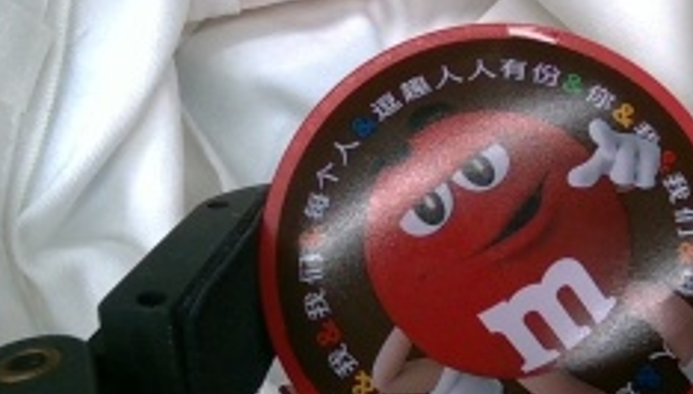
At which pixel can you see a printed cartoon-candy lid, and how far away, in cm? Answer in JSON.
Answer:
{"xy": [499, 262], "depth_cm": 7.2}

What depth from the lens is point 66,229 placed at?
194 millimetres

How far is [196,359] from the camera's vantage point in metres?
0.072

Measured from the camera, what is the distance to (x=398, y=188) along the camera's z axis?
0.248 feet

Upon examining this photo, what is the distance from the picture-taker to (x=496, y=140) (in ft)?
0.242

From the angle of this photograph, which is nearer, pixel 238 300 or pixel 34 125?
pixel 238 300

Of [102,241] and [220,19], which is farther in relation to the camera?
[220,19]

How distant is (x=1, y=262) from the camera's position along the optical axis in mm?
177

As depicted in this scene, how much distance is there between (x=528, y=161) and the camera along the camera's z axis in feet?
0.239

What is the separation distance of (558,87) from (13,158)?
0.157 meters

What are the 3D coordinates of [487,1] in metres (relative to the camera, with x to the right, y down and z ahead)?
(0.052, -0.071, 0.234)

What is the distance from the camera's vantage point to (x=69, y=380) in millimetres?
68

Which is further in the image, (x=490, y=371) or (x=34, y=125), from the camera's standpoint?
(x=34, y=125)

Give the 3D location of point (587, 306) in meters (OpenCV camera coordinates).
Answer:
(0.028, 0.013, 0.071)

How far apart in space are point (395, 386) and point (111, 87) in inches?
5.95

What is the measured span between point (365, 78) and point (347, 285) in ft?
0.081

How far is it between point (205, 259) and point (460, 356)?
0.105 feet

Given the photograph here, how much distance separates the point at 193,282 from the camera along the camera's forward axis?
0.244 feet
